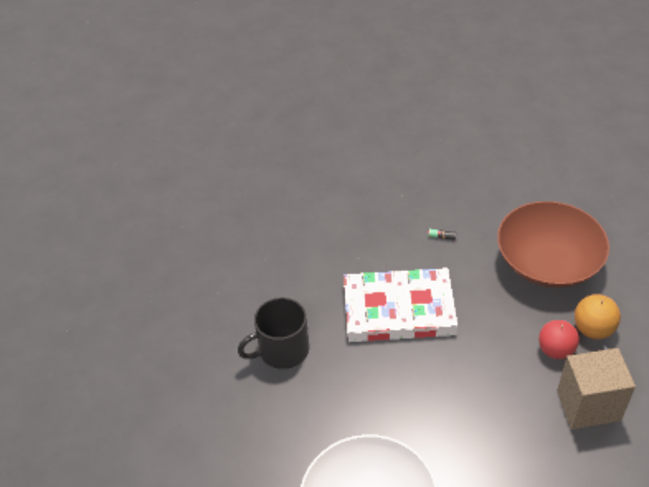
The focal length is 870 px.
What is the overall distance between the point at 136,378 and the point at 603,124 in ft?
3.443

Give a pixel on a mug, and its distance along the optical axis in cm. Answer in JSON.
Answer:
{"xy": [279, 324], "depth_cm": 143.9}

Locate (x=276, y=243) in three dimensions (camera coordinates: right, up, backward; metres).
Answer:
(-0.086, 0.000, -1.580)

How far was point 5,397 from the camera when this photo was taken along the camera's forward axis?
1390 millimetres

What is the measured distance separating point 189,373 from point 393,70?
2.812 ft

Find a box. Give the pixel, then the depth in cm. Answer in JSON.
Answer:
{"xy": [595, 388], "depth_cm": 123.1}

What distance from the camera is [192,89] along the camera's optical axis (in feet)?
6.184

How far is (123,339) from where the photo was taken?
57.23 inches

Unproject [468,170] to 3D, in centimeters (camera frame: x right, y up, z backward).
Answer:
(28.0, 14.2, -168.5)

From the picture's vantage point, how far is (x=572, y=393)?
4.169ft

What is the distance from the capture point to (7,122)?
1.835 meters

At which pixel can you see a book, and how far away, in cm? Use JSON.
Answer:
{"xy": [400, 304], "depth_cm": 144.1}

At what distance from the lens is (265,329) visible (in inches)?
56.08

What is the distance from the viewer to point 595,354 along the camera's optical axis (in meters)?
1.271

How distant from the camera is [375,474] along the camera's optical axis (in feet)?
4.128
